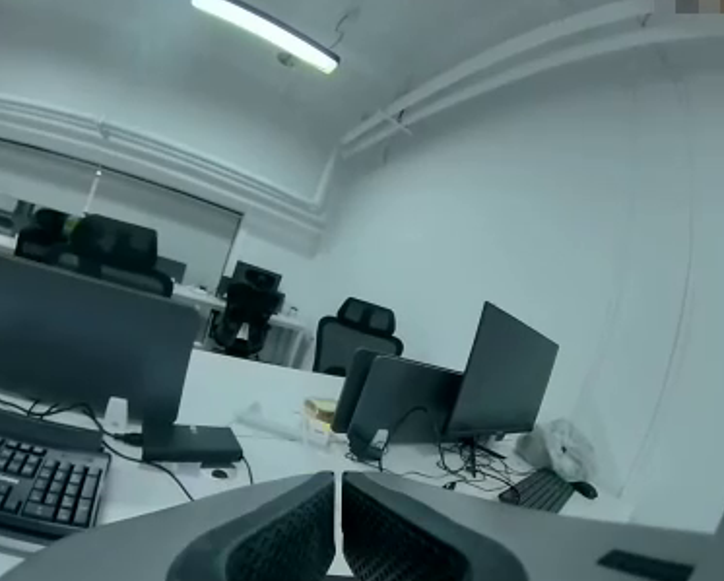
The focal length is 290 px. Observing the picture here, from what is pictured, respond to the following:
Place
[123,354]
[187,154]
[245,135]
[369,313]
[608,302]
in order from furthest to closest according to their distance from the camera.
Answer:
[245,135] > [187,154] > [369,313] > [608,302] > [123,354]

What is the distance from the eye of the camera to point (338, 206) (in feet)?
12.115

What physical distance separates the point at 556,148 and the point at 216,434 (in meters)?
2.145

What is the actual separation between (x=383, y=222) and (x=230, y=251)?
1864 mm

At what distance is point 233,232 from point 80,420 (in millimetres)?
3333

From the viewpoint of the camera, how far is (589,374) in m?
1.102

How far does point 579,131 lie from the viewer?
1.456 metres

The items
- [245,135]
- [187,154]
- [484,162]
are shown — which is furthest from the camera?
[245,135]

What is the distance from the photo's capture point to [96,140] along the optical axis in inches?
89.83

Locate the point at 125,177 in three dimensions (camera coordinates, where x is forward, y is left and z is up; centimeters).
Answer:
(264.4, 260.7, 135.6)

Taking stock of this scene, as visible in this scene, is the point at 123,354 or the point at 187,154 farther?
the point at 187,154

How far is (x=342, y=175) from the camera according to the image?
12.146 feet

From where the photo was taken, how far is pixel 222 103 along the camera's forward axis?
288.7cm

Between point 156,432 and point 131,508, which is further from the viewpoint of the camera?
point 156,432

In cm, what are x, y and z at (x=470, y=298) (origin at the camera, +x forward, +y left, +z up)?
(176.1, -66.7, -3.9)

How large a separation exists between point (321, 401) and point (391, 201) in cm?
234.7

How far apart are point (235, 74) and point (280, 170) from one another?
1272 mm

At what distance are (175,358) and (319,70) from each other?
10.740 ft

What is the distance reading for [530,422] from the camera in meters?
0.994

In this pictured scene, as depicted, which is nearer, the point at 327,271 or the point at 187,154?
the point at 187,154

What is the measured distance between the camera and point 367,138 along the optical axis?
9.799ft

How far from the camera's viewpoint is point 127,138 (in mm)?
2237

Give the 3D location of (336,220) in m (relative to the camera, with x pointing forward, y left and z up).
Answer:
(3.617, 0.305, 0.873)
